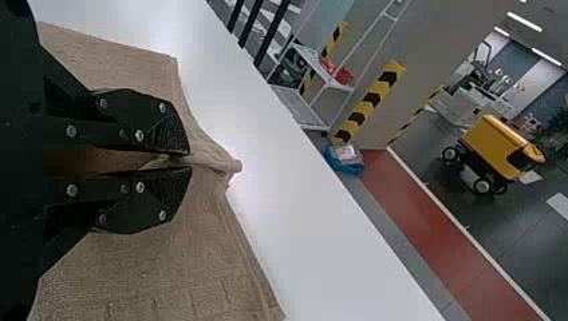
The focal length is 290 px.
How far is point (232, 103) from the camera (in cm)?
49.7
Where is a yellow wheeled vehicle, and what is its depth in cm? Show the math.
Location: (493, 155)
Opposite edges: (470, 129), (514, 181)
Size in the image = √((514 − 470)² + (181 − 129)²) = 68 px
Actual size ≈ 73.7 cm
Depth = focal length × actual size ÷ size in the image = 290 × 73.7 ÷ 68 = 314.3 cm
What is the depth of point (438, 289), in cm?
175.5
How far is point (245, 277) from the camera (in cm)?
26.0
